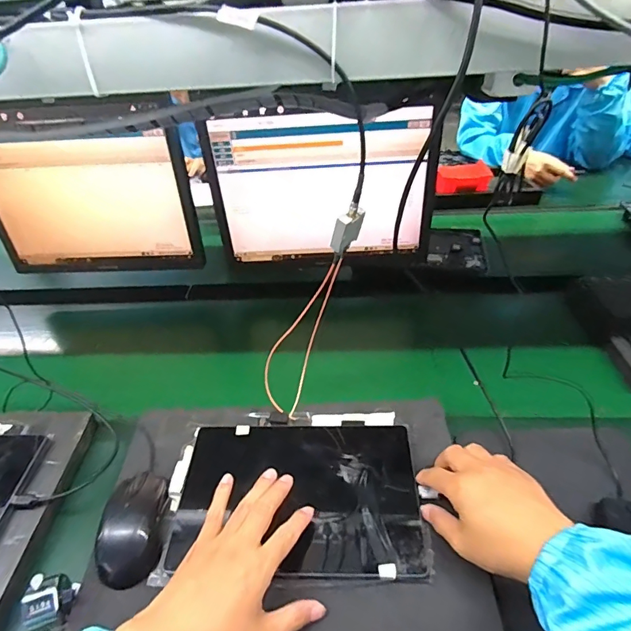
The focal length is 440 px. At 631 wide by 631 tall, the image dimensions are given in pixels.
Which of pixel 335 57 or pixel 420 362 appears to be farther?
pixel 420 362

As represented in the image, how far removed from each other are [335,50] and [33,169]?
637mm

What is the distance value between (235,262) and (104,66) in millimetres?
477

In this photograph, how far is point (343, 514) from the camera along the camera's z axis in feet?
1.481

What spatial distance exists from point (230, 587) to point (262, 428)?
20.5cm

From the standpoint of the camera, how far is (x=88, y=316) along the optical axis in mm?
862

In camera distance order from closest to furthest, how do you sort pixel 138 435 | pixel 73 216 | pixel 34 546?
1. pixel 34 546
2. pixel 138 435
3. pixel 73 216

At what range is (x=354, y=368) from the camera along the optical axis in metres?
0.679

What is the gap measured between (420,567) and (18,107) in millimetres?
549

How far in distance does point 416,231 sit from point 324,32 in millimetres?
481

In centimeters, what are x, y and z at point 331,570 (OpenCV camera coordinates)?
(1.6, 24.3, 41.6)

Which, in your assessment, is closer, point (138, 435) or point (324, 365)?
point (138, 435)

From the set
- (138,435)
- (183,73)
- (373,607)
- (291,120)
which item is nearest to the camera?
(183,73)

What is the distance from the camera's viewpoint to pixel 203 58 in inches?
13.71

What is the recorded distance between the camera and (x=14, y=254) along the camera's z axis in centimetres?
80.9

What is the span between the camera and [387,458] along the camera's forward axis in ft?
1.623

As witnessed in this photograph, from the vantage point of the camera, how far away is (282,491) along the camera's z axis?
0.434m

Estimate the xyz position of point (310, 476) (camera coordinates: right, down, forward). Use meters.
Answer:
(-0.006, 0.176, 0.480)

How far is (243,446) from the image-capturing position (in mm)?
515

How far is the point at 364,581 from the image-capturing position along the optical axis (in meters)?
0.406

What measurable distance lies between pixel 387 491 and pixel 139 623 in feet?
0.830

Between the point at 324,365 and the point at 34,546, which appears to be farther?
the point at 324,365

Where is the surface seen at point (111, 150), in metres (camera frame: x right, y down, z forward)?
(-0.365, -0.294, 0.787)
